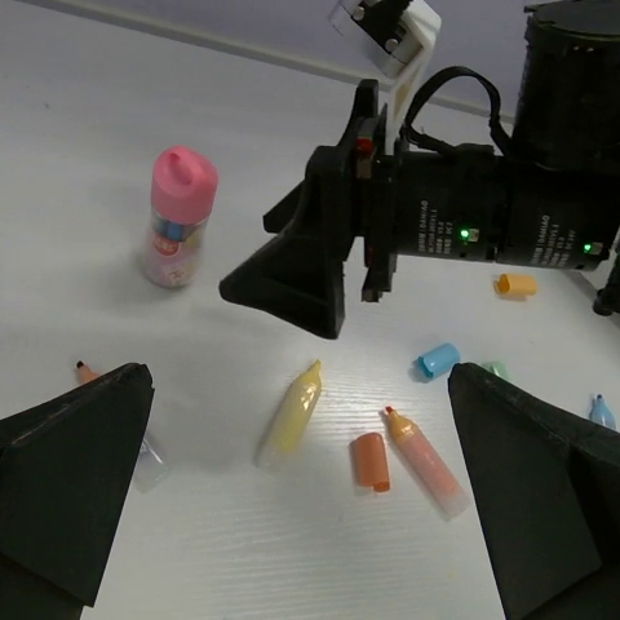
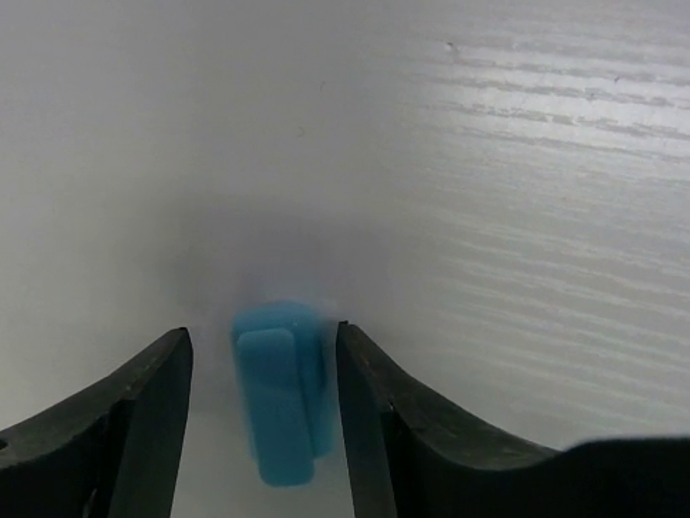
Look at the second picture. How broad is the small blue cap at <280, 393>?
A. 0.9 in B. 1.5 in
A

